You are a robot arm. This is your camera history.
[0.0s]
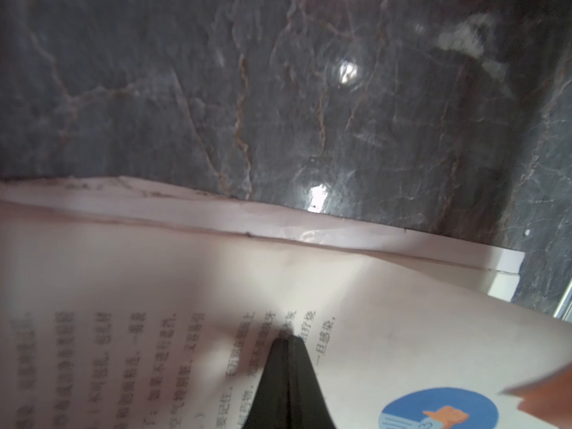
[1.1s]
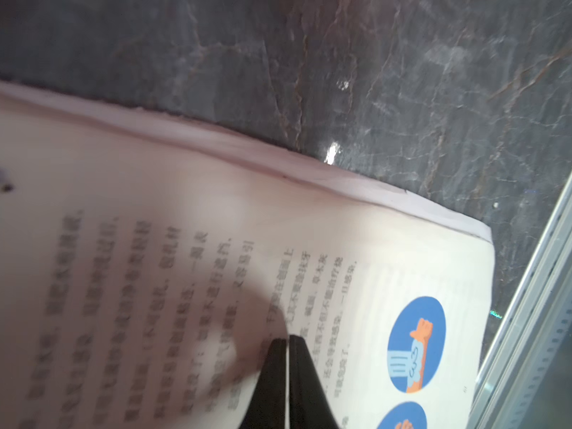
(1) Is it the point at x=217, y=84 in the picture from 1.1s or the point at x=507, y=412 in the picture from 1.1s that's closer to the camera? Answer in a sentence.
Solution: It looks like the point at x=217, y=84 in the picture from 1.1s is nearer.
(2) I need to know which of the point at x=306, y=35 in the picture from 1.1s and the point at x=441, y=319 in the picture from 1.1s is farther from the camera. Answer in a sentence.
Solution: The point at x=441, y=319 in the picture from 1.1s is further.
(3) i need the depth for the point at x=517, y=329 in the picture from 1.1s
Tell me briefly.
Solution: Maybe 228 mm.
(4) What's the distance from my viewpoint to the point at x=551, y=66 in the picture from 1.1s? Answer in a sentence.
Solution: I'd estimate 153 mm.
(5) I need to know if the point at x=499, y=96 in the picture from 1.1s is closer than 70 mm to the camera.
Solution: no
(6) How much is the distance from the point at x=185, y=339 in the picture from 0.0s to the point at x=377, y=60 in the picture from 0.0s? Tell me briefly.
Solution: 107 mm
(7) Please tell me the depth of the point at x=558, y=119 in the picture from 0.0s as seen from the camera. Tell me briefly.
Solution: Maybe 115 mm.
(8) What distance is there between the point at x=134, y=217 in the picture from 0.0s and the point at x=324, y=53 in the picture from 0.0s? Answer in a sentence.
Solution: I'd say 71 mm.
